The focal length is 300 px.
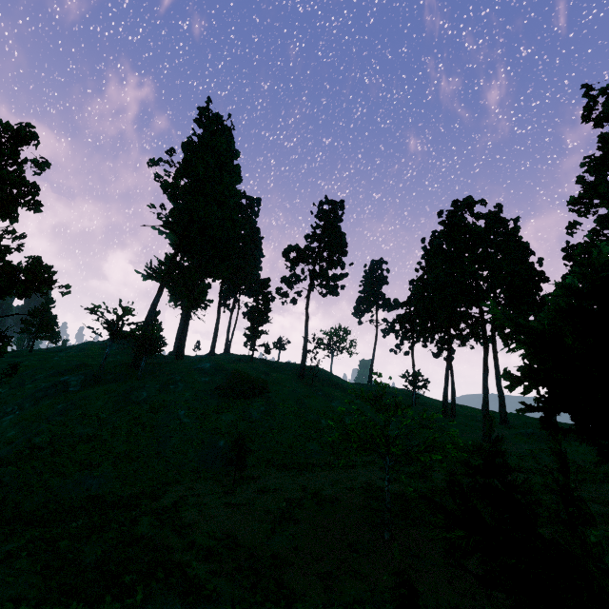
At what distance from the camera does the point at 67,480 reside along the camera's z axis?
2138cm

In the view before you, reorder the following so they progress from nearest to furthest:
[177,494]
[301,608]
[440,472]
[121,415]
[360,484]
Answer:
1. [301,608]
2. [177,494]
3. [360,484]
4. [440,472]
5. [121,415]

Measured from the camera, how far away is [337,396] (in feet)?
141

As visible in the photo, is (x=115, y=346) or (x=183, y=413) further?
(x=115, y=346)

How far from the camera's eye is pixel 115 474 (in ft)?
74.8

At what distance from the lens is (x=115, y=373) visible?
41.5 meters

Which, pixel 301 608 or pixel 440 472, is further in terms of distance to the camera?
pixel 440 472

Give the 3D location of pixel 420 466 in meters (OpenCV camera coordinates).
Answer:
(10.06, 14.12, 26.50)

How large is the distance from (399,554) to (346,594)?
39.9ft

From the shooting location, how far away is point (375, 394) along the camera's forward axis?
49.3 metres

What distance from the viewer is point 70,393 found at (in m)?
35.6

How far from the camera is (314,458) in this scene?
1121 inches

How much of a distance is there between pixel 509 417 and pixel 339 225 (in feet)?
158

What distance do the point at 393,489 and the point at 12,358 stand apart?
63.8 m

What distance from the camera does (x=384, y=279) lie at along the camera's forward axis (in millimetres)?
75062

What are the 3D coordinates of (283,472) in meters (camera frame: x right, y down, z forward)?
(-1.76, 13.77, 24.97)

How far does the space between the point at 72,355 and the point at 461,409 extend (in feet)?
230

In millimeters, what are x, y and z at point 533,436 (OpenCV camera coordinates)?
(27385, 15771, 36438)

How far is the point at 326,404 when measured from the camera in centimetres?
3978

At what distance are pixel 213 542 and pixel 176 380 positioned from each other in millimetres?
28386

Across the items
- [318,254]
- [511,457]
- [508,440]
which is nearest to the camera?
[511,457]

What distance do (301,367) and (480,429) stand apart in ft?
88.4

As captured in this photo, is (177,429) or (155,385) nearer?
(177,429)
